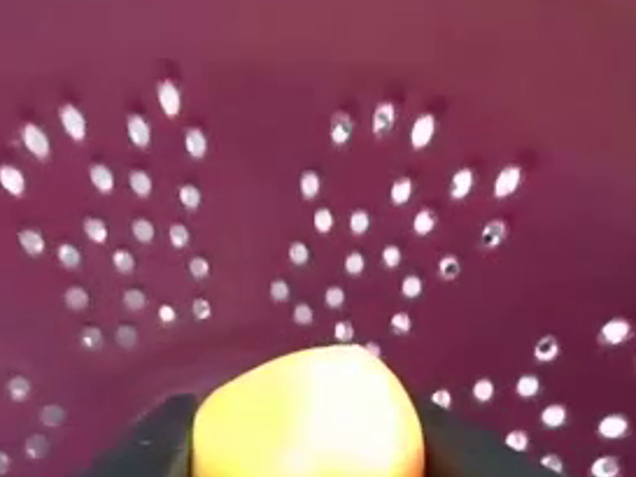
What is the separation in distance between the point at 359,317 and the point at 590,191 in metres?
0.043

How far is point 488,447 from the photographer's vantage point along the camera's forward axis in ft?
0.282

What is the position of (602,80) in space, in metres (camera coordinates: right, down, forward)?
(0.038, -0.021, 0.108)

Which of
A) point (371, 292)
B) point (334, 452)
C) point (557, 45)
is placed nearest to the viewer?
point (334, 452)

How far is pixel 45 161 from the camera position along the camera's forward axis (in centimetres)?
11.4

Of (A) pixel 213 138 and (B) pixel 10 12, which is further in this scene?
(A) pixel 213 138

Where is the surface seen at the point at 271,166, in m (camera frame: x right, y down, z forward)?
(-0.008, -0.012, 0.128)

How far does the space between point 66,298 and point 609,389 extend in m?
0.088

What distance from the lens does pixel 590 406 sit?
122mm

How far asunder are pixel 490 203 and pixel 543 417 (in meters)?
0.036

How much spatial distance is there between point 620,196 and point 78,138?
80 millimetres

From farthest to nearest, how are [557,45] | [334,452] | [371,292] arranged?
[371,292], [557,45], [334,452]

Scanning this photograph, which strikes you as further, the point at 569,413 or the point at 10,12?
the point at 569,413

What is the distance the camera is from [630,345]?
118 mm

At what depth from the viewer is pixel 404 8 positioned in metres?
0.112

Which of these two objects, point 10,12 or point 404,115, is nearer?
point 10,12

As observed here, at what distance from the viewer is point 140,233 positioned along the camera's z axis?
0.420 ft

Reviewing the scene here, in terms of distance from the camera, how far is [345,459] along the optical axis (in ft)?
0.276

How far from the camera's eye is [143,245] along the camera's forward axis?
0.128 m

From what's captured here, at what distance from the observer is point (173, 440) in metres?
0.085

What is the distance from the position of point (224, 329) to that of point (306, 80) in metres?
0.046

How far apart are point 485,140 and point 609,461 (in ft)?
0.175

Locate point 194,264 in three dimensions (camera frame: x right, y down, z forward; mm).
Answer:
(-22, 5, 133)
